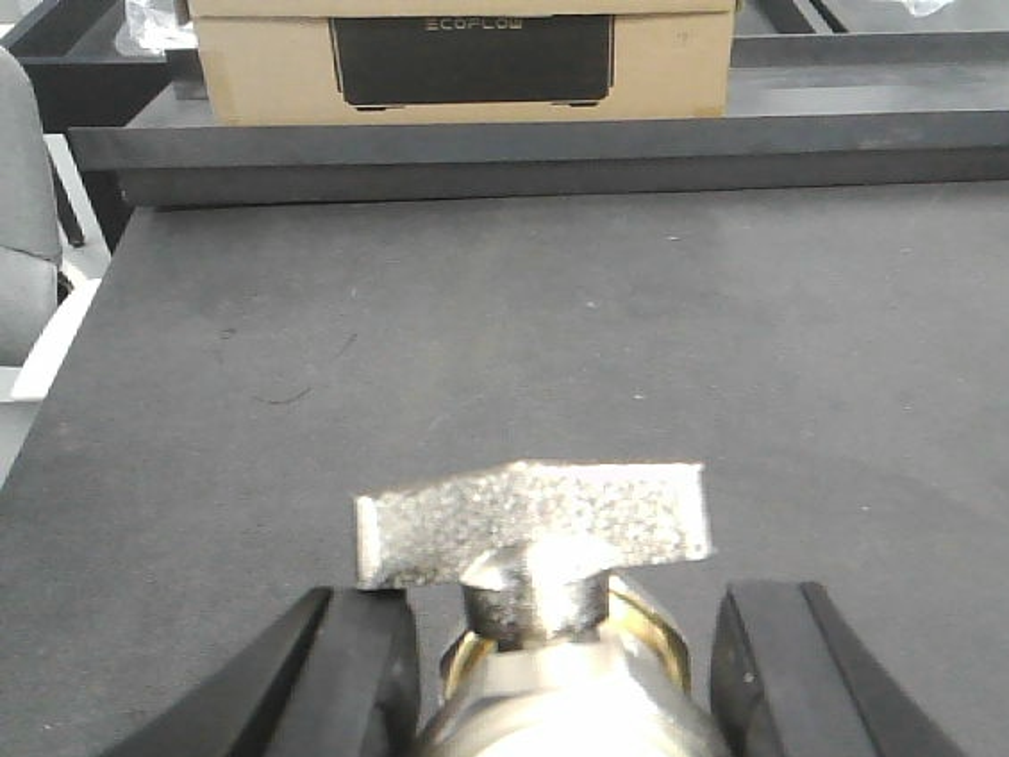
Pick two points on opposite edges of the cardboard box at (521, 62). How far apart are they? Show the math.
Physical span ~ 46.3 cm
Edge pixels: (202, 62), (727, 62)
Apparent span = 727 - 202 = 525 px
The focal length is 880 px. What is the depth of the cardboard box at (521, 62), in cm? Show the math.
Distance = focal length * physical span / apparent span = 880 * 46.3 / 525 = 77.6 cm
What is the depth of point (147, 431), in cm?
61.5
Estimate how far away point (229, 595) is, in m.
0.52
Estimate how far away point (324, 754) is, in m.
0.08
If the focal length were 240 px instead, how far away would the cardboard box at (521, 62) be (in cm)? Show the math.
Distance = focal length * physical span / apparent span = 240 * 46.3 / 525 = 21.2 cm
